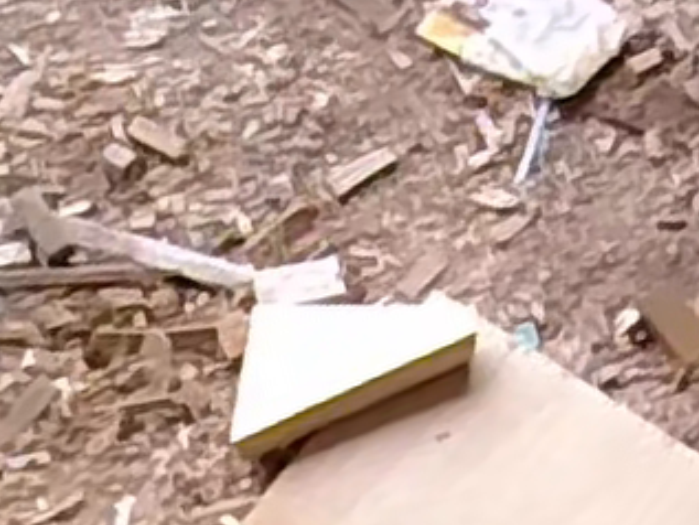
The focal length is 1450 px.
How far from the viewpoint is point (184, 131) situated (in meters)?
0.754

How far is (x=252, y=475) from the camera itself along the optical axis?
0.647 metres

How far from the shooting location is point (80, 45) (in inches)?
30.98

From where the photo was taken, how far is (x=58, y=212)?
0.728 meters

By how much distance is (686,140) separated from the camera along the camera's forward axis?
0.747m

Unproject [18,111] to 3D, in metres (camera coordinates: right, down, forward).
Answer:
(-0.175, -0.080, 0.762)

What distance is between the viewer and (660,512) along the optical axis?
0.612 m

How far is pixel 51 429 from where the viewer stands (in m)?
0.668

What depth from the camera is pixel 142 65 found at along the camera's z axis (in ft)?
2.559

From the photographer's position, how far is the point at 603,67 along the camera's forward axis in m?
0.768
